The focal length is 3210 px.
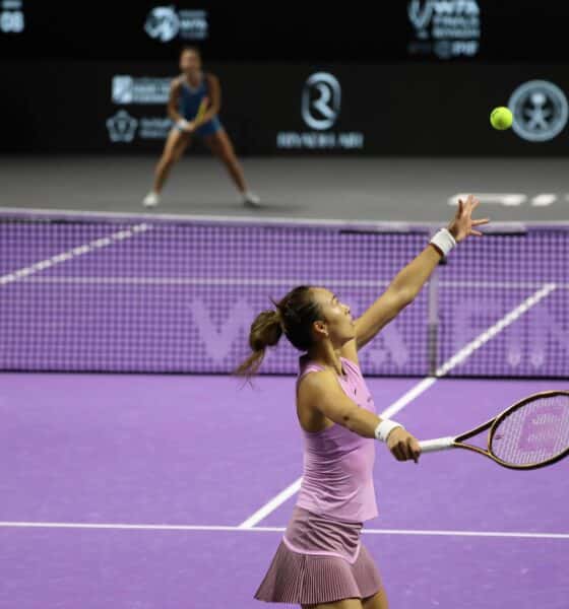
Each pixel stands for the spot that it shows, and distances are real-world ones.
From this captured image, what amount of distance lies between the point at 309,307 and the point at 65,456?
6.86 meters

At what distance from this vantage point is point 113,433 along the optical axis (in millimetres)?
16344

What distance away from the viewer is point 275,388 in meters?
18.6

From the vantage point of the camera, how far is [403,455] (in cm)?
785

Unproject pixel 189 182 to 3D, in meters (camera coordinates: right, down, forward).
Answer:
(-1.17, -1.50, 39.44)

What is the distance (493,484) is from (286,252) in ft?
41.7

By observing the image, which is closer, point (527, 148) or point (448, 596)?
point (448, 596)

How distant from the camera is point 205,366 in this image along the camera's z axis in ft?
64.3

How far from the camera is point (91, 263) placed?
26.0 meters

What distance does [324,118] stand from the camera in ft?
139

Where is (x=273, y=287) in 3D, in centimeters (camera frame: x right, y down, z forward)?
(-8, -12, 2375)

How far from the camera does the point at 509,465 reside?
8.64 m

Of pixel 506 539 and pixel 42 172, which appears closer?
pixel 506 539

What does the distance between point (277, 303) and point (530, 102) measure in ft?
108

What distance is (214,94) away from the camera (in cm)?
3120

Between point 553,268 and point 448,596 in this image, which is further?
point 553,268

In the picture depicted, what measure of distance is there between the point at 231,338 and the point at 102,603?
9.46m

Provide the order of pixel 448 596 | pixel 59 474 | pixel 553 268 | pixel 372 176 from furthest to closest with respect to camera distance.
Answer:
pixel 372 176 → pixel 553 268 → pixel 59 474 → pixel 448 596

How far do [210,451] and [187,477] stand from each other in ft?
3.25

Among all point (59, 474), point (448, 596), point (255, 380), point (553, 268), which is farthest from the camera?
point (553, 268)

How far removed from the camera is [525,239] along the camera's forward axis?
27.1m

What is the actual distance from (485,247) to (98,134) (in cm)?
1632

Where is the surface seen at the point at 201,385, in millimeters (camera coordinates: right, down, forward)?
(-481, 469, 18656)
